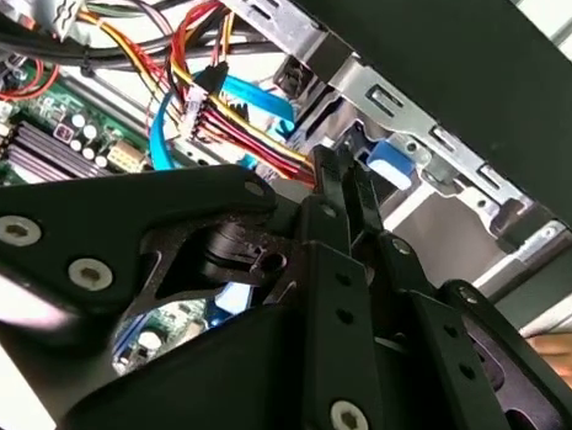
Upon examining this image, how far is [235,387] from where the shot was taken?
7.0cm

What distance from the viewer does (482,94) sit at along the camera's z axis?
14.0cm

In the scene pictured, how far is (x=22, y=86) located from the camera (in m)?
0.307

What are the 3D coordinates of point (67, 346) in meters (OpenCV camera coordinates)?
(-0.032, 0.019, 0.071)

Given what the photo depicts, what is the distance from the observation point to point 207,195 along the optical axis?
0.102 meters

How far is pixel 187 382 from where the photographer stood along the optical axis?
2.67 inches

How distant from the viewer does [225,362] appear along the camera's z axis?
74mm

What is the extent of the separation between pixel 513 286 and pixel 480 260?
30mm

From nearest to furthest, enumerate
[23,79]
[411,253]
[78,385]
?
[78,385] → [411,253] → [23,79]

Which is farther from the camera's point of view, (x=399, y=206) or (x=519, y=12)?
(x=399, y=206)

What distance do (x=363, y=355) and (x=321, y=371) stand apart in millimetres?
10

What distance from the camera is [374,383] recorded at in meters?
0.072

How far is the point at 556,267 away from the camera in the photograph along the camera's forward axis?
0.171m

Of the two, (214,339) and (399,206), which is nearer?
(214,339)

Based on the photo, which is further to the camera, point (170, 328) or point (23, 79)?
point (170, 328)

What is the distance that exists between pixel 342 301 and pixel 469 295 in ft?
0.161

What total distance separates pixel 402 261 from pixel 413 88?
0.174 ft

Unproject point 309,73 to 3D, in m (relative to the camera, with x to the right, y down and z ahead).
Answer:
(0.013, -0.079, 0.271)

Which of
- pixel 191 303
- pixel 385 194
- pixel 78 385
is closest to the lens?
pixel 78 385

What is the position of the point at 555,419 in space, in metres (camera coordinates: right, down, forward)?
(0.052, 0.039, 0.091)

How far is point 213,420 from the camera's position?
0.211 ft

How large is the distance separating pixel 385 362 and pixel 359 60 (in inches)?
3.50

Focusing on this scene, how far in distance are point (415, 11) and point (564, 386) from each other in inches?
3.87
